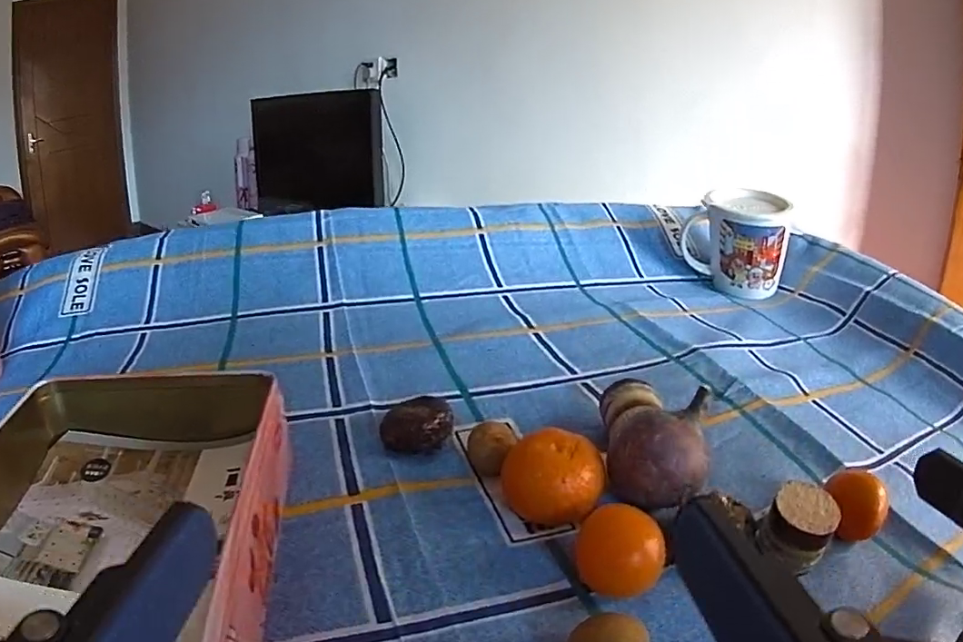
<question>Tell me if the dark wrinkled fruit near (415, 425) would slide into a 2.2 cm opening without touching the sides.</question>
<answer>No</answer>
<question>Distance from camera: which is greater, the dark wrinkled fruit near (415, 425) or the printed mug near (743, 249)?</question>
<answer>The printed mug</answer>
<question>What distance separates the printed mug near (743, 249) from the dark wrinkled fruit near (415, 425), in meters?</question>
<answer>Roughly 0.395 m</answer>
